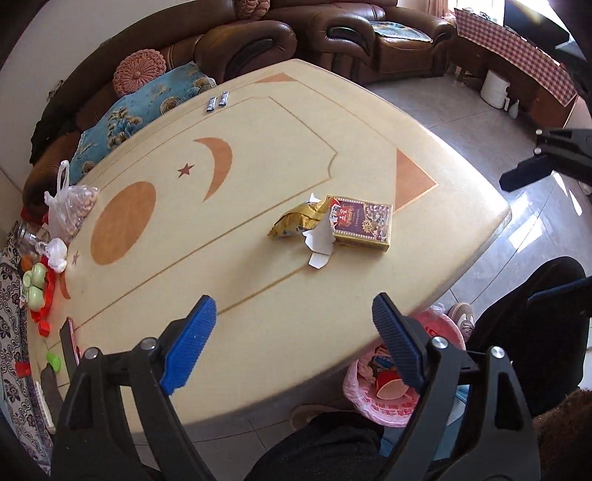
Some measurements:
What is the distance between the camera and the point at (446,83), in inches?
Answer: 52in.
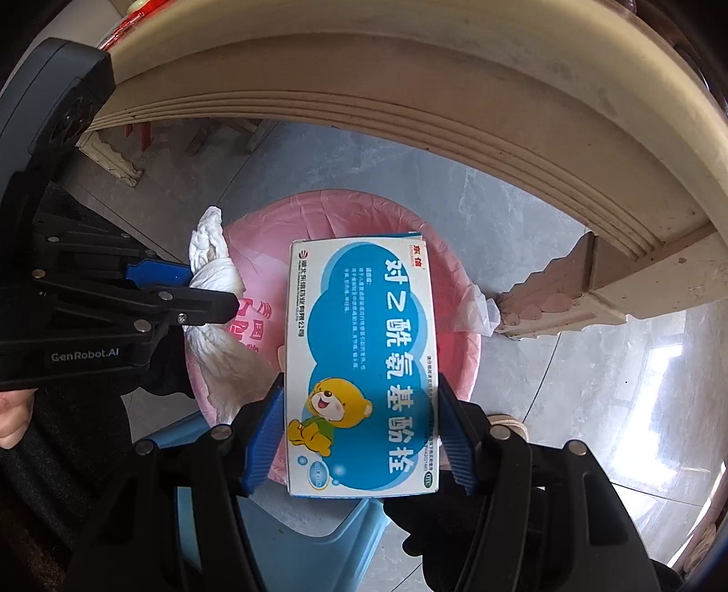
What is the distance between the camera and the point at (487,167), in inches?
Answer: 5in.
